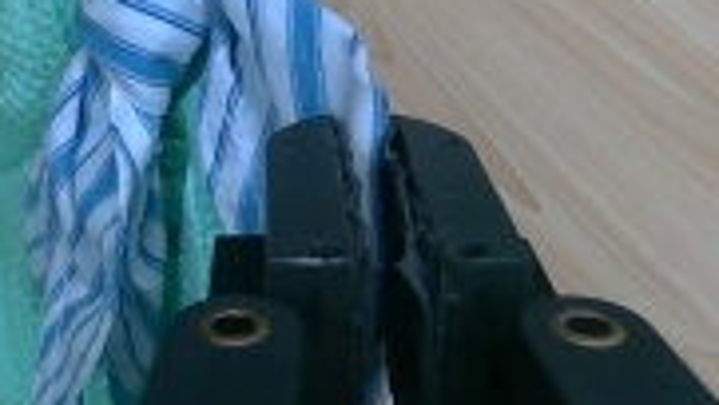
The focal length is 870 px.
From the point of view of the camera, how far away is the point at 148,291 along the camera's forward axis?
10.5 cm

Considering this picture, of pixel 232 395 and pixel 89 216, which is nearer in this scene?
pixel 232 395

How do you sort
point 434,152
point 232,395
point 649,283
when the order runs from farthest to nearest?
point 649,283 > point 434,152 > point 232,395

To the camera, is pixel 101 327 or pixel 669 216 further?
pixel 669 216

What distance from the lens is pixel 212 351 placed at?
65 millimetres

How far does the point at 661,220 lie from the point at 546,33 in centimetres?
7.9

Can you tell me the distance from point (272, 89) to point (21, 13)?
6.1 cm

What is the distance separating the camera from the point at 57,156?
0.350 ft

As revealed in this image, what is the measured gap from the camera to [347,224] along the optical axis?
7.7 centimetres

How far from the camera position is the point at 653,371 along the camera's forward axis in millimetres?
66

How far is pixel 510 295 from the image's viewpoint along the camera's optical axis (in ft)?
0.24

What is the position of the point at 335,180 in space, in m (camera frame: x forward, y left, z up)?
(0.082, 0.002, 0.002)

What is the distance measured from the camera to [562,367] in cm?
6.6

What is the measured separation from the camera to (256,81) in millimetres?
98

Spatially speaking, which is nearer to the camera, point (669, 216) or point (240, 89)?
point (240, 89)

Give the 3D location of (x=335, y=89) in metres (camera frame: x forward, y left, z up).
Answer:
(0.091, 0.003, 0.012)

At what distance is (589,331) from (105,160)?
0.194ft

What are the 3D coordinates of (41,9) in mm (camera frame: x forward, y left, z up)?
(133, 51, 31)

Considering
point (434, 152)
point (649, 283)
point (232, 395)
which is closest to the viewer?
point (232, 395)

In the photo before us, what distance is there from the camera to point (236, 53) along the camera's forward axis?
0.331ft

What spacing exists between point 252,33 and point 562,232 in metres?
0.21
